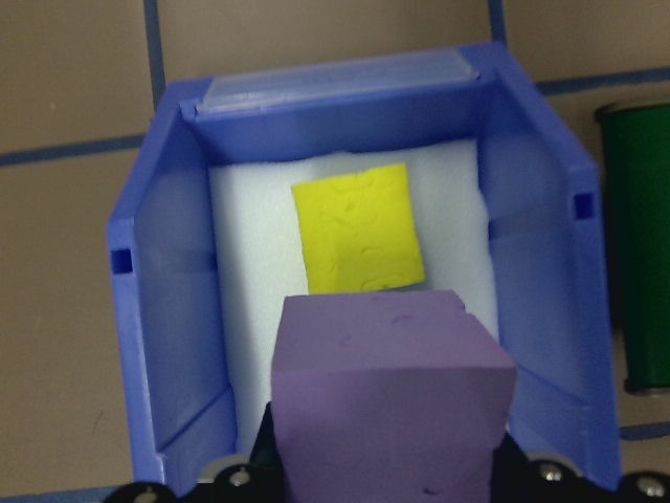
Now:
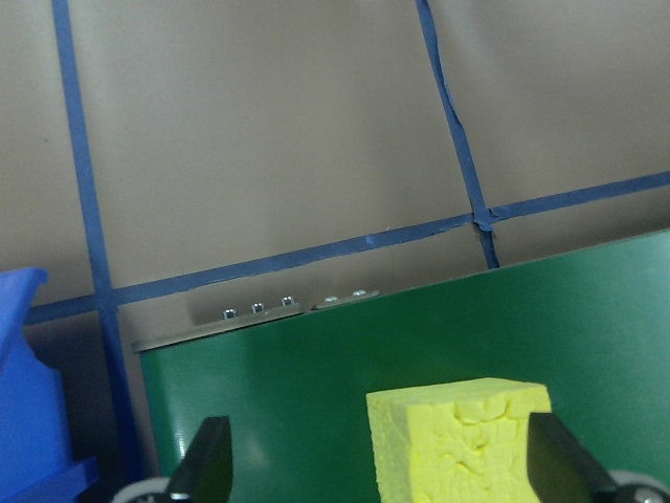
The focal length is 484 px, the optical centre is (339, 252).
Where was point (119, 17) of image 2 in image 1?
out of view
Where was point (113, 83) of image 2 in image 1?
out of view
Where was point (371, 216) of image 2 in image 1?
out of view
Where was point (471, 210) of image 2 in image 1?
out of view
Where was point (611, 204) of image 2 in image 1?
out of view
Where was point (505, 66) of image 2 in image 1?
out of view
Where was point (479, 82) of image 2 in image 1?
out of view
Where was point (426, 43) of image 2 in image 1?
out of view
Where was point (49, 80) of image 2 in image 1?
out of view
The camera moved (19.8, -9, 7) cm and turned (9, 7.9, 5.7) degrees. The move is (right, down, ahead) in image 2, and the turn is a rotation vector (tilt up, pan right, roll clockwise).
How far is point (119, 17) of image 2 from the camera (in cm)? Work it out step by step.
Same point in image 1: out of view, so can't triangulate
Estimated depth ≈ 32.5 cm
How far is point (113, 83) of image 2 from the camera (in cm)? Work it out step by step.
Same point in image 1: out of view, so can't triangulate
Estimated depth ≈ 31.6 cm
